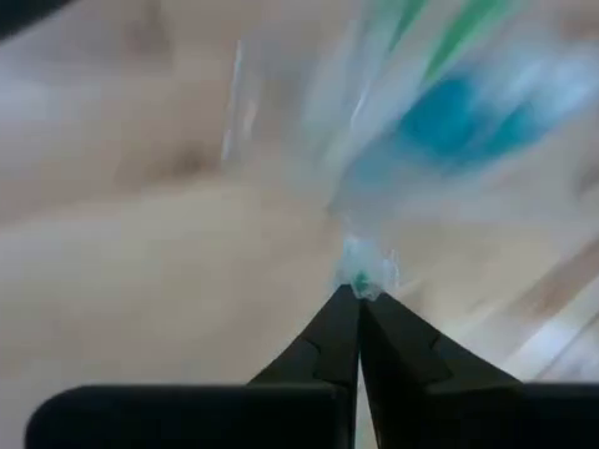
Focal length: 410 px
the spot at [597, 87] observed depth (mm)	383
the spot at [253, 286]–the spot at [563, 299] distance (mm)	315
excess range of the spot at [525, 129] relative to the spot at [439, 129] (mm)	61
the spot at [221, 216] to the spot at [525, 129] straight line (mm)	260
real distance the spot at [545, 161] to the spot at [597, 87] (mm)	136
the spot at [221, 216] vs the spot at [563, 299] farther	spot at [563, 299]
